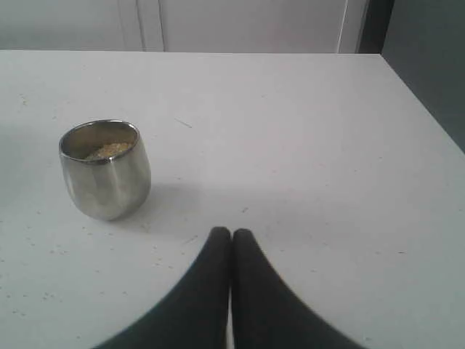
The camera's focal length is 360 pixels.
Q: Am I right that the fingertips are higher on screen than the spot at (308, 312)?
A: yes
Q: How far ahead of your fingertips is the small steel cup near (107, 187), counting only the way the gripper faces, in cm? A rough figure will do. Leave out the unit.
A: 18
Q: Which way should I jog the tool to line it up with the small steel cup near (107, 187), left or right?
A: left
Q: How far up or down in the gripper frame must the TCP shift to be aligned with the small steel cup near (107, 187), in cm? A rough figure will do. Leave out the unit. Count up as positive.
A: -6
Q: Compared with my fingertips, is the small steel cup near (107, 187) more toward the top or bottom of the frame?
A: top
